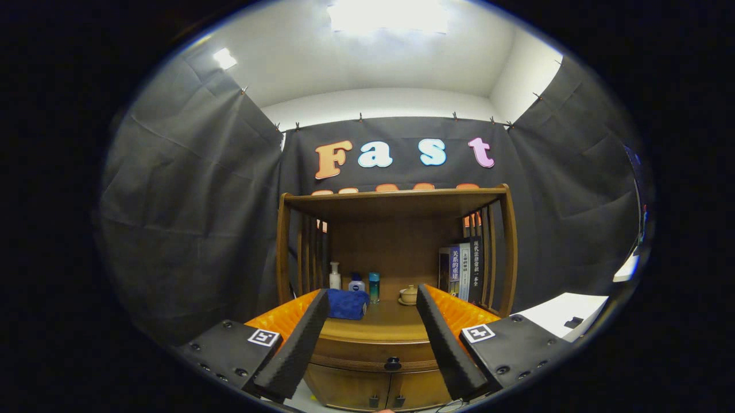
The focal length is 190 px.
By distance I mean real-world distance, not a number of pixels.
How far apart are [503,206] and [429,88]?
241.1 centimetres

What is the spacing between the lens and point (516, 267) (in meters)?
0.325

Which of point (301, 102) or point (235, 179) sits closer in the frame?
point (235, 179)

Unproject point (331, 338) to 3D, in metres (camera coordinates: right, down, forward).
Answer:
(-0.096, 0.345, 0.349)

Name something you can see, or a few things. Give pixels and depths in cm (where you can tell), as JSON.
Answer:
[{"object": "blue-and-white bottle", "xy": [356, 282], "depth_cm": 65.9}, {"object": "countertop", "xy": [382, 324], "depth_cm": 45.0}, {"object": "folded blue cloth", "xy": [348, 303], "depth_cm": 51.5}, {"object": "small lidded ceramic cup", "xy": [409, 295], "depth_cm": 58.9}, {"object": "wooden cabinet", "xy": [396, 241], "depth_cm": 73.9}, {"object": "dark round knob", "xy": [393, 363]}]

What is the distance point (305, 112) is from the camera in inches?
76.09

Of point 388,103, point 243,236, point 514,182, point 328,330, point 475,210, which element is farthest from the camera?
point 388,103

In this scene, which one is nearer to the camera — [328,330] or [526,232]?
[328,330]

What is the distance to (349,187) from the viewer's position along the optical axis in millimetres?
1449

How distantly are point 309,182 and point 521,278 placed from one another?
1924mm

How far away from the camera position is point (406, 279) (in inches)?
27.24

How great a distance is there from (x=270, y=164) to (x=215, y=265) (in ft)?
3.695

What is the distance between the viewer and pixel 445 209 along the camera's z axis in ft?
1.855

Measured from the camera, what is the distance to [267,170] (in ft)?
4.463

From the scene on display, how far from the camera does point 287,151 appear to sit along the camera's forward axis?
1636mm

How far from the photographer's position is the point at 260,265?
1.008 metres

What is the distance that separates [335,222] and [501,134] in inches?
69.56

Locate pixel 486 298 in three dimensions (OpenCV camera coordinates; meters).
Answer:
(0.346, 0.292, 0.433)
